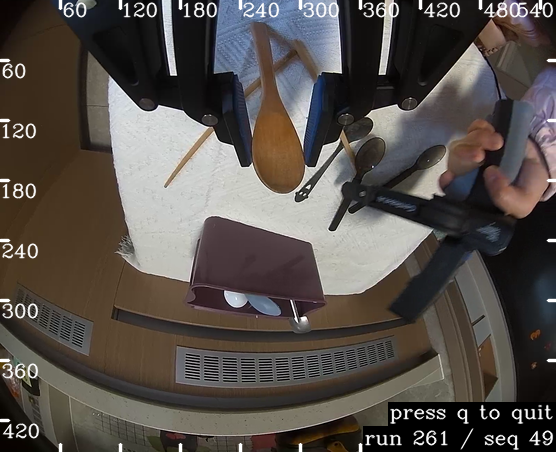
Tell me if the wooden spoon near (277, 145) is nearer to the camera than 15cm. Yes
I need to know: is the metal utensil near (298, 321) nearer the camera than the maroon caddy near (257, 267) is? No
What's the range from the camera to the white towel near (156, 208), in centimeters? Approximately 26.0cm.
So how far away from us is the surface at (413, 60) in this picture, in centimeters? I'd say 4.2cm.
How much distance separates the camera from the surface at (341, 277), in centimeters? Somewhere near 45.1cm.
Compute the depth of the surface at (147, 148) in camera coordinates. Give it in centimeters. Its depth is about 19.5cm.
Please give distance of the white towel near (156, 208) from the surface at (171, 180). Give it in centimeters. I get 5.8cm.
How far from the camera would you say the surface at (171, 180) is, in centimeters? That's 23.1cm.
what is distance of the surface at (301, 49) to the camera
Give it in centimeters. 14.1cm, roughly.
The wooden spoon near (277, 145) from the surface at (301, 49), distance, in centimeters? Roughly 11.2cm in a straight line.
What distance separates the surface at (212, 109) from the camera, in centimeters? About 7.1cm from the camera.
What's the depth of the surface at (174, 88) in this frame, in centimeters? Maybe 6.2cm.
